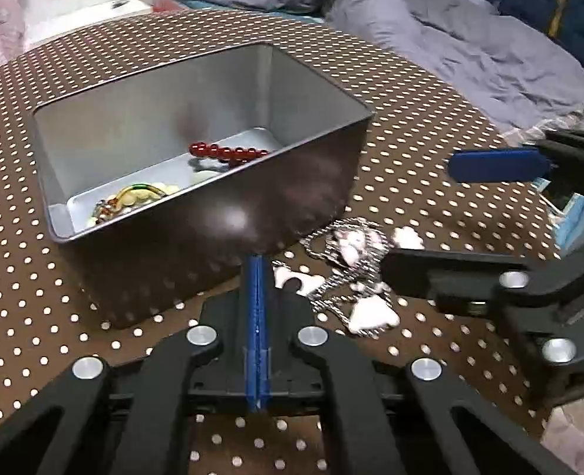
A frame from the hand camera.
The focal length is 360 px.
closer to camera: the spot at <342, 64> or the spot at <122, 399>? spot at <122, 399>
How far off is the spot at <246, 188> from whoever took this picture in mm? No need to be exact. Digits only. 132
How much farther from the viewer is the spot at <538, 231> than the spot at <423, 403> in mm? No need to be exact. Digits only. 149
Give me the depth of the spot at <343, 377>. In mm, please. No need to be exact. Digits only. 70
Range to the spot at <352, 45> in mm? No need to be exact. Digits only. 360
